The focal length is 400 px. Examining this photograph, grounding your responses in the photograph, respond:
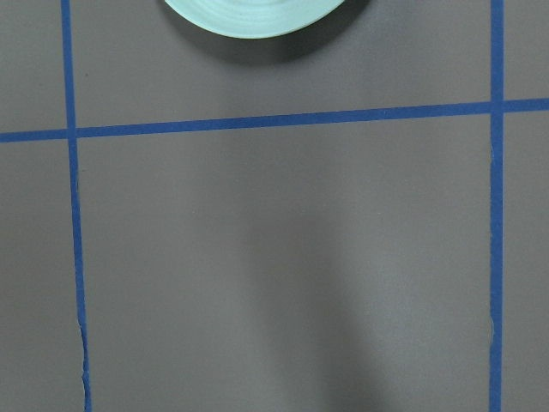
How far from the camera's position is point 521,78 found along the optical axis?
0.34 m

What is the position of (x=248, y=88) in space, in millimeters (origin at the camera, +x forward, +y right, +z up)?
(375, -25, 110)

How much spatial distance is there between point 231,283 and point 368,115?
207mm

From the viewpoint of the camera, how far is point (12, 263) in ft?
1.42

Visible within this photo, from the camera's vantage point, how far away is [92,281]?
418mm

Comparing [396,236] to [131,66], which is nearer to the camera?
[396,236]

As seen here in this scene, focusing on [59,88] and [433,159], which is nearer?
[433,159]

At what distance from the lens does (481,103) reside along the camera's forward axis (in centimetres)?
34.2

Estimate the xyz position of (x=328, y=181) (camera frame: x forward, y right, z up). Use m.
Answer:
(0.369, 0.050, 0.022)

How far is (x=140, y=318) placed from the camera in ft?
1.35

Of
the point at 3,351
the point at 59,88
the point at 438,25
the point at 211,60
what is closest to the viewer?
the point at 438,25

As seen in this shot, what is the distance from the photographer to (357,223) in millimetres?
368

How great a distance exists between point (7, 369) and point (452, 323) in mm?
478

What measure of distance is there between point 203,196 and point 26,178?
0.20 m

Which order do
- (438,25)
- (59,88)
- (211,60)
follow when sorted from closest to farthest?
(438,25)
(211,60)
(59,88)

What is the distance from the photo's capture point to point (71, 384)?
43.2cm

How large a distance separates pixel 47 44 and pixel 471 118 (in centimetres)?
42.0

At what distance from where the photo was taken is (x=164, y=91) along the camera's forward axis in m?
0.39

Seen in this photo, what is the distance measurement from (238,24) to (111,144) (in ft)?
0.57

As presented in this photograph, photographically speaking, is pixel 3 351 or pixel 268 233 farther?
pixel 3 351

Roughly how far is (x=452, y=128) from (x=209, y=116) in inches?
8.78

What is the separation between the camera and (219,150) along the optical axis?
0.39 m

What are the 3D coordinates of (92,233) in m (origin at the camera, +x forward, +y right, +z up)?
(0.414, -0.191, -0.030)
